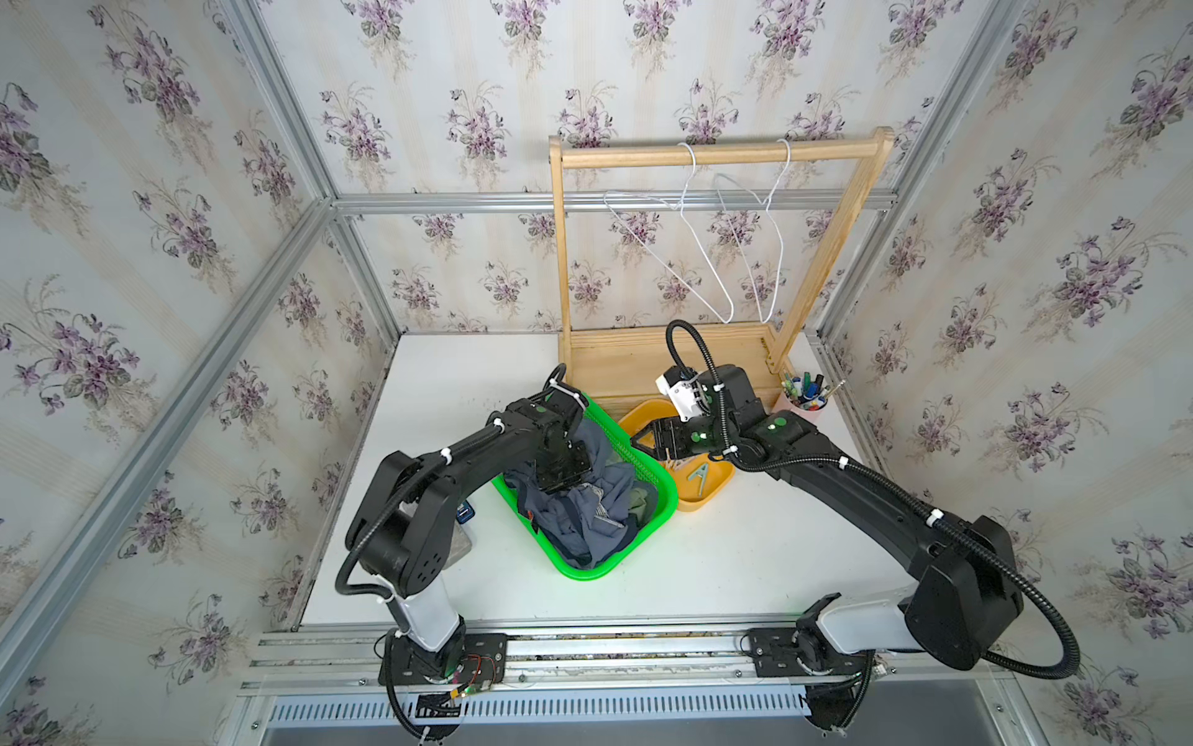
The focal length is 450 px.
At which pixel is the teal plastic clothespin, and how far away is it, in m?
(701, 472), 0.954 m
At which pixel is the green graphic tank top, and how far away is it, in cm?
(644, 495), 88.0 cm
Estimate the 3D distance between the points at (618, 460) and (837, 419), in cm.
54.4
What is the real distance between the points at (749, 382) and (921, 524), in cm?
25.2
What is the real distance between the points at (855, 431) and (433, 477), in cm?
96.7
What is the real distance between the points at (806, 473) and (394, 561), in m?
0.464
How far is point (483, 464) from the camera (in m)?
0.534
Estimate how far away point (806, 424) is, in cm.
58.3
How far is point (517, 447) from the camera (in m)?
0.591
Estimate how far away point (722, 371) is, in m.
0.643
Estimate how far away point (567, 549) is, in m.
0.805
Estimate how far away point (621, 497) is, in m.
0.851
